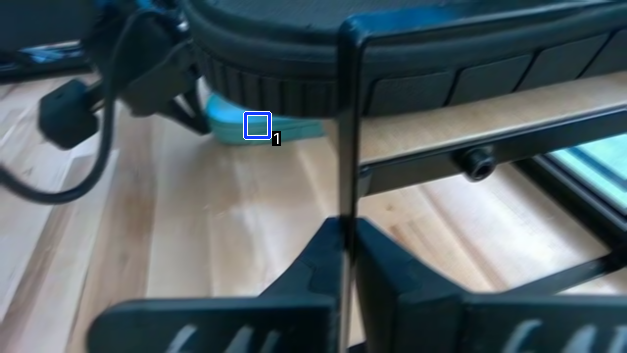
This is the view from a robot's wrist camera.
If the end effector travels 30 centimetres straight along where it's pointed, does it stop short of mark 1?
no
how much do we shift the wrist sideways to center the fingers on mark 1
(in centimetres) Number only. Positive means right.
-7.2
